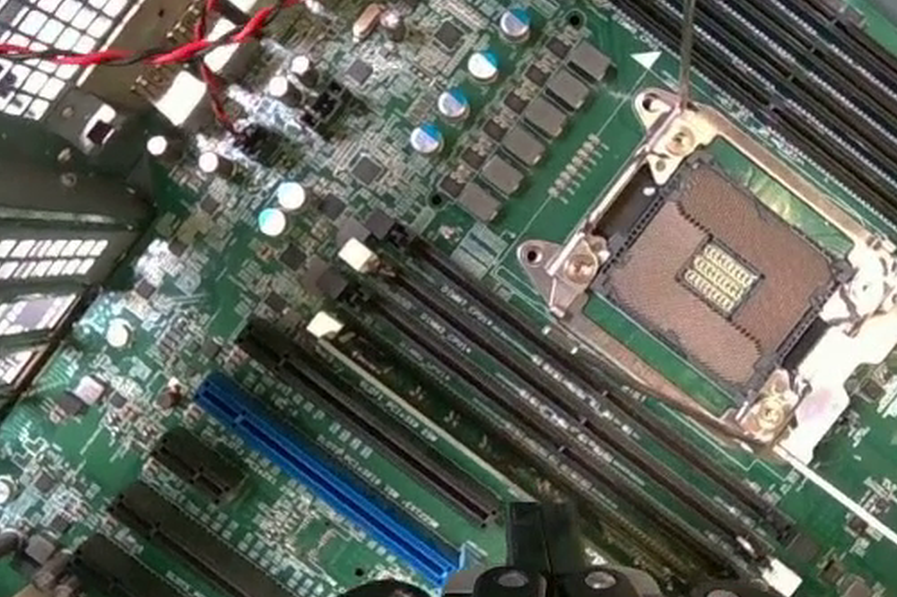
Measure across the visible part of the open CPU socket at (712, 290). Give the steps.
Actual size ≈ 7.7 cm
Opposite edges: (643, 381), (802, 174)
Apparent size = √((802 − 643)² + (381 − 174)²) = 261 px
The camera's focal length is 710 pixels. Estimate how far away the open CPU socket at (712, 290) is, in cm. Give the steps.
Depth = focal length × actual size ÷ apparent size = 710 × 7.7 ÷ 261 = 20.9 cm
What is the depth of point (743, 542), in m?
0.20
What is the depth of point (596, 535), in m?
0.21
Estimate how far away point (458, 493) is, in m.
0.20
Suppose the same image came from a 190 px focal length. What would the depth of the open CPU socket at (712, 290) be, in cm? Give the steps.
Depth = focal length × actual size ÷ apparent size = 190 × 7.7 ÷ 261 = 5.6 cm
